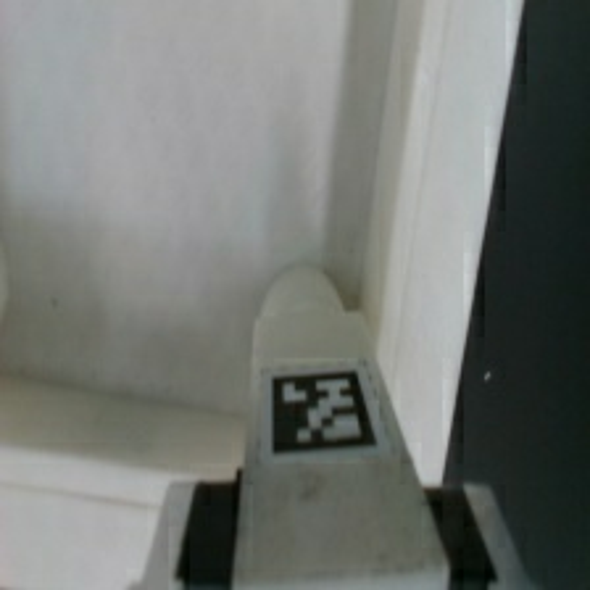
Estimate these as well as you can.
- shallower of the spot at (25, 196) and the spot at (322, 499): The spot at (322, 499)
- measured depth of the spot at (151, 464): 13 centimetres
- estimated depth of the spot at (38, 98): 13 centimetres
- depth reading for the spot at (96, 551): 13 centimetres
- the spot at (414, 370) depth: 13 centimetres
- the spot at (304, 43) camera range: 14 centimetres
